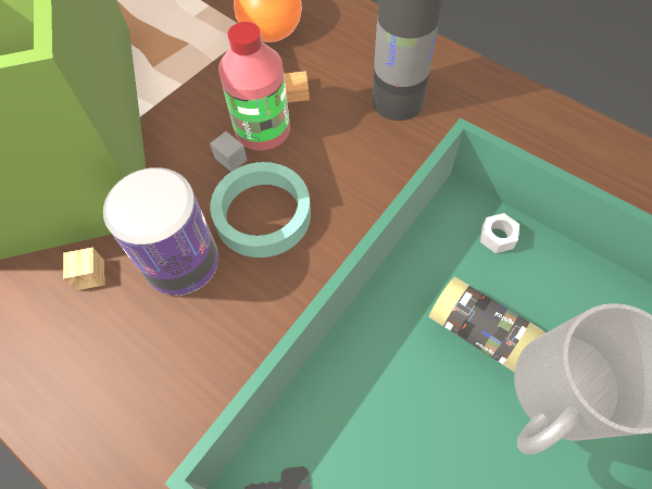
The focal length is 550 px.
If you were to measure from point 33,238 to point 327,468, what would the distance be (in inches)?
13.92

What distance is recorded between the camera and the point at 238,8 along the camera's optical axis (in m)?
0.637

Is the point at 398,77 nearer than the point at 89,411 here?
No

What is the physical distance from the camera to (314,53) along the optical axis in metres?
0.673

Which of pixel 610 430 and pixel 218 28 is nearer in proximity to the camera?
pixel 610 430

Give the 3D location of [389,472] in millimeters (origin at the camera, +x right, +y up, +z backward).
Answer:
(51, -184, -440)

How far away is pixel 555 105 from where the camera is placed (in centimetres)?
62.3

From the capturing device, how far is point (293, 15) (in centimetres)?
64.3

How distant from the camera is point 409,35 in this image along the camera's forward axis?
1.688 feet

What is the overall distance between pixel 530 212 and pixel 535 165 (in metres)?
0.066

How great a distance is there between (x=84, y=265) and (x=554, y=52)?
156.4cm

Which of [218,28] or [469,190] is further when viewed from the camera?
[218,28]

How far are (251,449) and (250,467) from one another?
0.047 ft

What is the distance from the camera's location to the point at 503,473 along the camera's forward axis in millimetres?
437

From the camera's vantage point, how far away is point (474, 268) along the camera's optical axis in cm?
52.4

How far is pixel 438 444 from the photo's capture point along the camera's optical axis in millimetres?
449

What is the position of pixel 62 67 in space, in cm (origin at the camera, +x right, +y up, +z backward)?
(-18.5, 12.4, -38.5)
